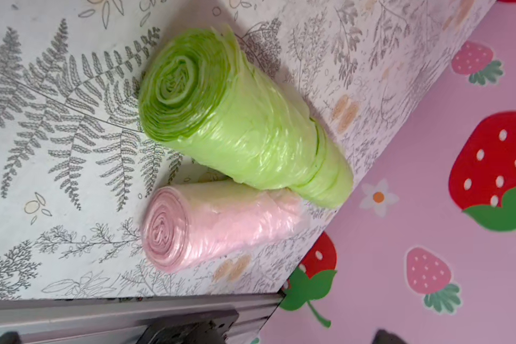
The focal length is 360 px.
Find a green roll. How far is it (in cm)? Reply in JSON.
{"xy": [215, 111], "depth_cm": 15.4}
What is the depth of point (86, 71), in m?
0.156
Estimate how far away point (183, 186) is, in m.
0.226
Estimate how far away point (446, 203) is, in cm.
56.6
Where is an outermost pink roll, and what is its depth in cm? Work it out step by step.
Pixel: (208, 220)
Opposite edges: (211, 182), (231, 251)
Size in the image = sqrt((231 - 211)**2 + (251 - 182)**2) = 72 px
Actual size ~ 4.9 cm
Distance = focal length * actual size / size in the image = 360 * 4.9 / 72 = 24.5 cm
